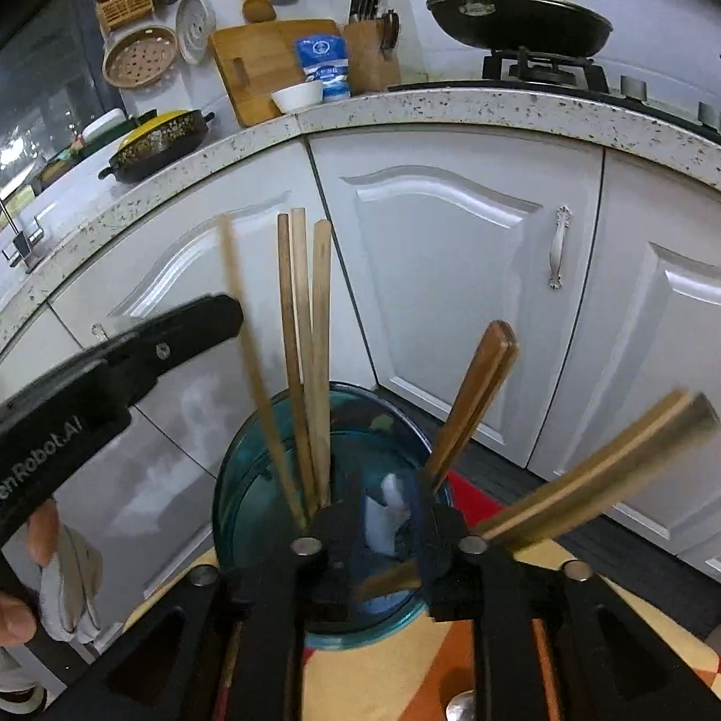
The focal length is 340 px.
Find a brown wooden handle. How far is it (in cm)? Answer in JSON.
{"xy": [475, 394], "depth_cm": 9.7}
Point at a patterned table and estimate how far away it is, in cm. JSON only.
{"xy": [378, 682], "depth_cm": 18.1}
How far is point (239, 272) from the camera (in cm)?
48.8
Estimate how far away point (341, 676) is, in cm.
18.6
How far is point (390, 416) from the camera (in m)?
0.165
